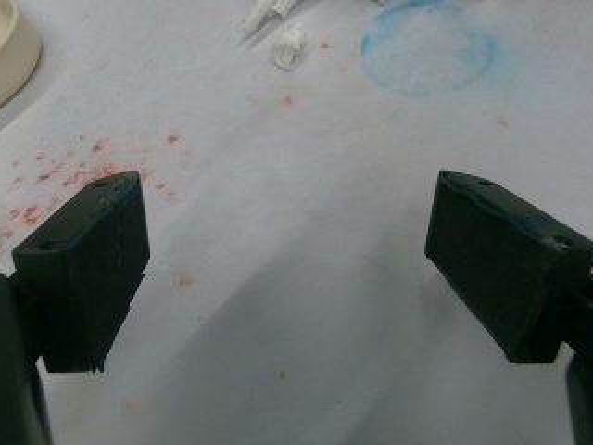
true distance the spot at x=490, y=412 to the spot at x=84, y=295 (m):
0.093
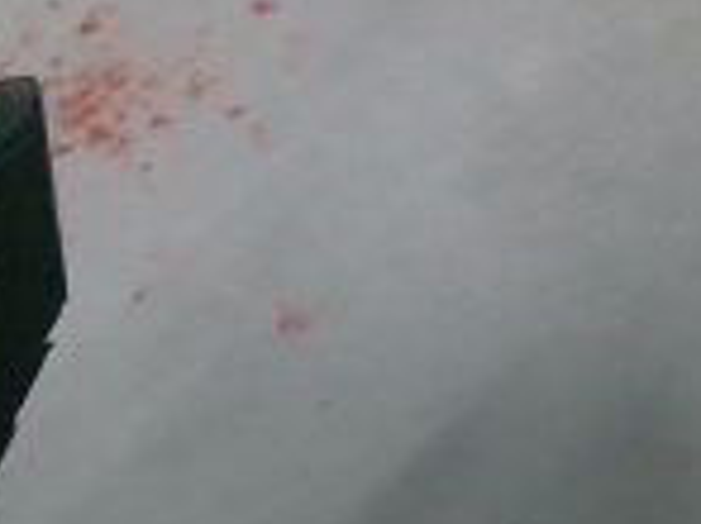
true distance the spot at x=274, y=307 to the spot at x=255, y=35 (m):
0.050
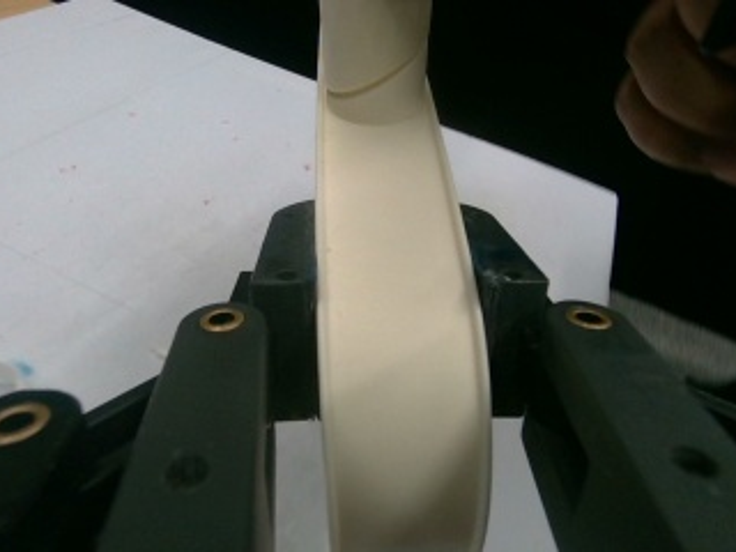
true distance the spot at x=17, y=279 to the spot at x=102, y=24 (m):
0.313
